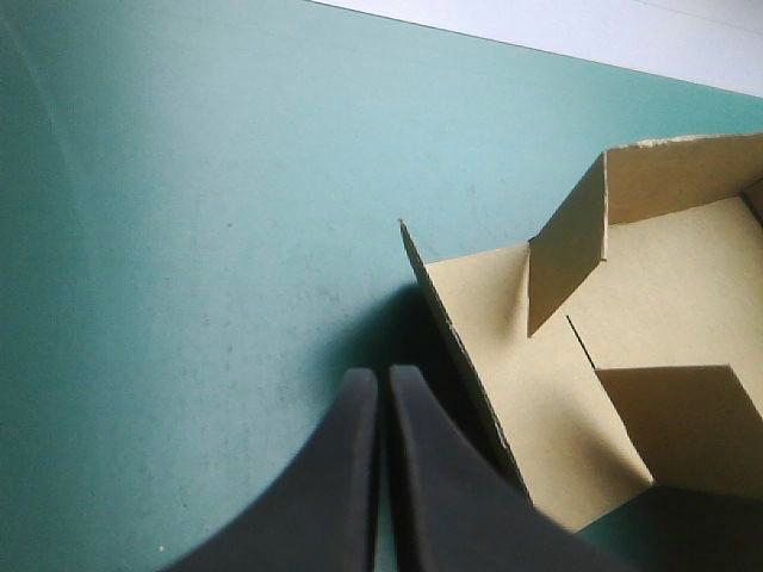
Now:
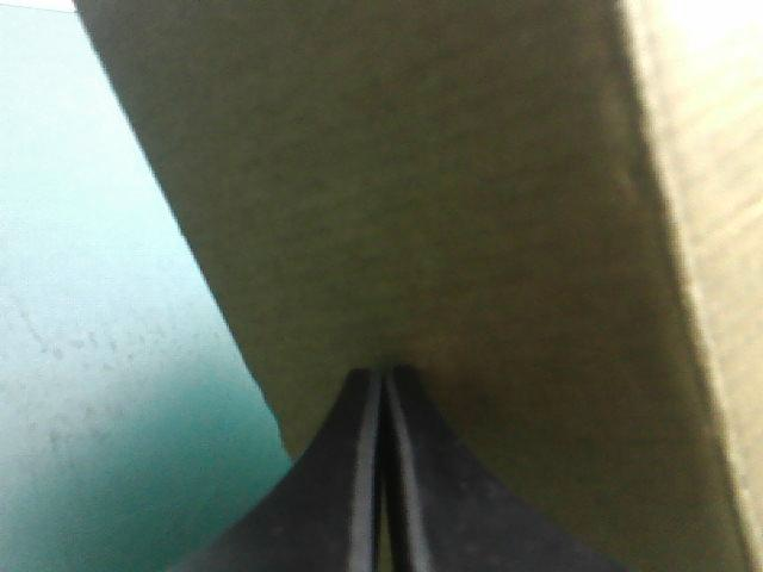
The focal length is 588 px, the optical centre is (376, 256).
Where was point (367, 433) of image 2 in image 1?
on the gripper
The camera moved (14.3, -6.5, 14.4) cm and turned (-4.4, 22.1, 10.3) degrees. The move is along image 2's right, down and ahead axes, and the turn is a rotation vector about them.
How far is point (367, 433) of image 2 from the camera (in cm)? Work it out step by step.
Same point in image 1: it moves with the camera, so can't triangulate
Depth ≈ 9.0 cm
